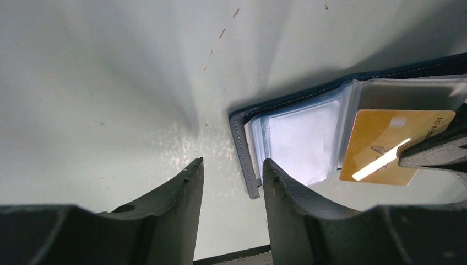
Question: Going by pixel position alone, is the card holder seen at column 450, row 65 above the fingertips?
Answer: yes

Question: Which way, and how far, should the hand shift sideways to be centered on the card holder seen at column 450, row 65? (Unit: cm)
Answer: 15.0 to the right

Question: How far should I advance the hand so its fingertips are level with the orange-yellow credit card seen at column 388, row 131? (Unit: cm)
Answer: 2.4

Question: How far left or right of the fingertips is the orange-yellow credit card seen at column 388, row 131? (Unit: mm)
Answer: 107 to the right

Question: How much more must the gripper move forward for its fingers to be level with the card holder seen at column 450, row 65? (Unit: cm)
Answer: 5.8

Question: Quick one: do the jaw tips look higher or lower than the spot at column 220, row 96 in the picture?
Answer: lower

